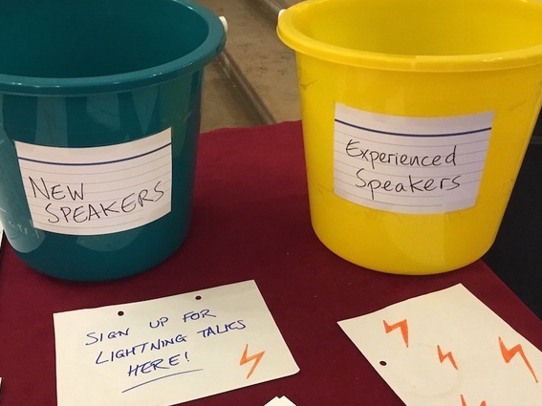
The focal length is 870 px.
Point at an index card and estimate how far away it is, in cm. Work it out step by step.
Pixel: (164, 352)
Edge pixels: (57, 374), (277, 329)
Apparent size = sqrt((277 - 57)**2 + (374 - 329)**2) = 225 px
Actual size ~ 20.5 cm
Distance = focal length * actual size / apparent size = 870 * 20.5 / 225 = 79.3 cm
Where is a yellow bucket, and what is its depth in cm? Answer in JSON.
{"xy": [421, 115], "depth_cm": 77.1}
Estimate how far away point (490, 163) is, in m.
0.813
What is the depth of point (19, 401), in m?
0.753
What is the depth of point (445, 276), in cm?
88.3
